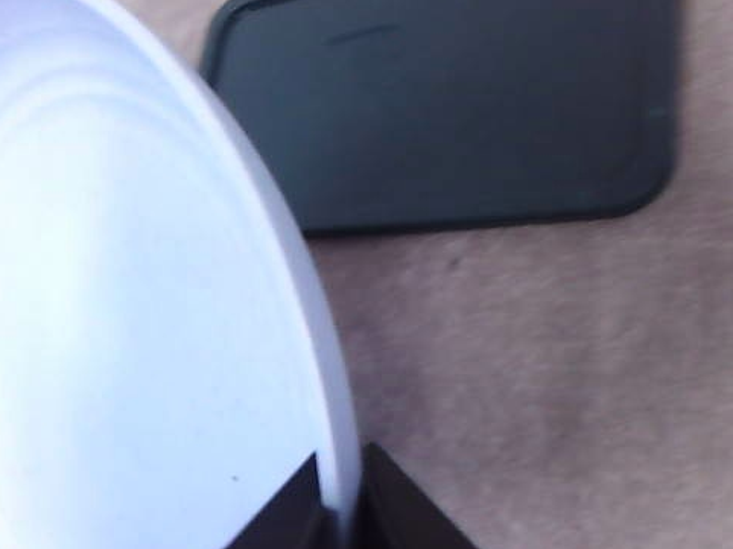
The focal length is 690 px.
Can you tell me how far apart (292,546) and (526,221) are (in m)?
0.22

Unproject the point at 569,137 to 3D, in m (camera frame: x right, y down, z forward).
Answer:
(0.082, -0.055, 0.285)

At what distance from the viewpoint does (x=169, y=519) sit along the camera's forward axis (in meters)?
0.16

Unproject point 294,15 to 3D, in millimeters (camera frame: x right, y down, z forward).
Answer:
(-41, -147, 397)

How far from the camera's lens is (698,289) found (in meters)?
0.24

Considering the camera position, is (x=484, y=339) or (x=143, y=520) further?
(x=484, y=339)

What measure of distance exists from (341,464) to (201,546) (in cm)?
7.4

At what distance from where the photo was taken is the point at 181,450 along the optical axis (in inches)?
6.25

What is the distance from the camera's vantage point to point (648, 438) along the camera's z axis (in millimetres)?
235

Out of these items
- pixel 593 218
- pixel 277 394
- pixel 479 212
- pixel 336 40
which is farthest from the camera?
pixel 336 40

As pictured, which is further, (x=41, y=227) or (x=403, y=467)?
(x=403, y=467)

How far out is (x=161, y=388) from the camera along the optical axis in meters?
0.16

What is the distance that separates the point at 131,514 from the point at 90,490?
0.02m

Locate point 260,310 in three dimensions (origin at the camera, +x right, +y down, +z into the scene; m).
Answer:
(-0.021, 0.007, 0.134)

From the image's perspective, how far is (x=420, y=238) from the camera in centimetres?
30.9

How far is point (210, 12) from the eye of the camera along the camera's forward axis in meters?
0.45

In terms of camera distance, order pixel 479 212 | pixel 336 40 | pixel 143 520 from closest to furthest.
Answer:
pixel 143 520, pixel 479 212, pixel 336 40

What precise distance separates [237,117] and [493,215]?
174 mm

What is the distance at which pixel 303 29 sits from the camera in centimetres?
38.9

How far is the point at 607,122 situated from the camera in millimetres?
279

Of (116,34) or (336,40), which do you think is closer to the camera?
(116,34)

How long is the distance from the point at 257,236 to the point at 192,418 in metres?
0.08

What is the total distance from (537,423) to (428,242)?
93 millimetres
